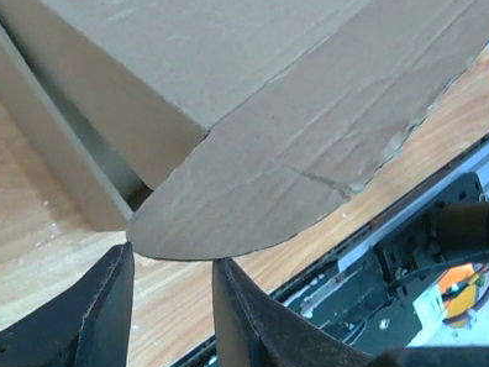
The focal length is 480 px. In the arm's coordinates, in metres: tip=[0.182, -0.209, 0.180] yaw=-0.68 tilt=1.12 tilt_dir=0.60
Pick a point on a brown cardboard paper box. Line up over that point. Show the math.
Brown cardboard paper box: pixel (232, 56)
Spot straight below the gripper: (170, 257)
Gap right in the image ≈ 0.040 m
Gap up in the image ≈ 0.085 m
Image right, in the arm's axes = (cos(yaw), sin(yaw)) = (cos(-0.68), sin(-0.68)) = (0.778, -0.629)
Image up, in the arm's axes = (-sin(yaw), cos(yaw)) = (0.629, 0.778)
Move = gap right × image right + gap up × image up = 0.040 × (0.778, -0.629) + 0.085 × (0.629, 0.778) = (0.085, 0.041) m
New position = tip + move = (0.182, -0.209) + (0.085, 0.041) = (0.267, -0.168) m
Length of the move = √(0.085² + 0.041²) = 0.094 m
Already lined up (within 0.02 m)? 0.094 ≥ 0.02, so no
